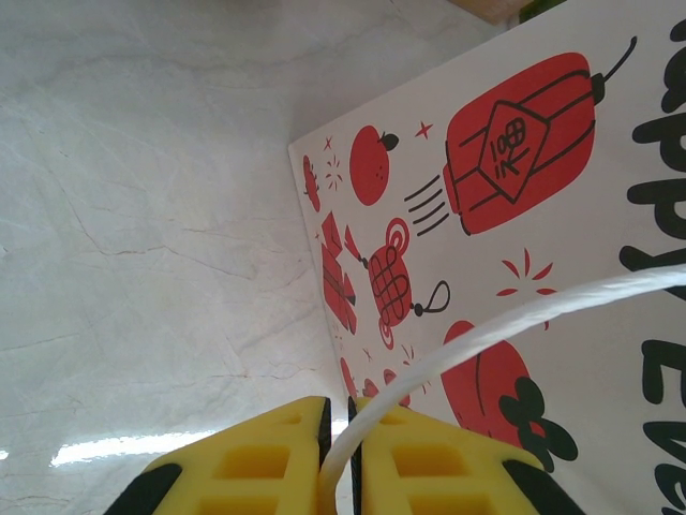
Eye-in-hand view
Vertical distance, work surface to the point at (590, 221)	221 millimeters
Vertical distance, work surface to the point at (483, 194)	186 millimeters
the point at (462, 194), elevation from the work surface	177 millimeters
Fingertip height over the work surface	206 millimeters
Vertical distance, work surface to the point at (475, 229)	181 millimeters
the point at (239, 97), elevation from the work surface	0 millimeters
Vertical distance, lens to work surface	288 millimeters
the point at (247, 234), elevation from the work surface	0 millimeters
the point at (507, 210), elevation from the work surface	196 millimeters
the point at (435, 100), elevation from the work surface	169 millimeters
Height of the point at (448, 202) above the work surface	169 millimeters
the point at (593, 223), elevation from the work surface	222 millimeters
